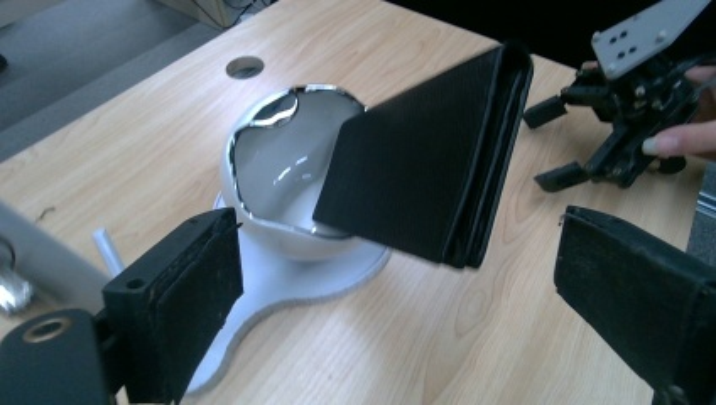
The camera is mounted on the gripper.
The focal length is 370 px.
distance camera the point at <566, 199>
About 35 cm.
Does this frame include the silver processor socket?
Nope.
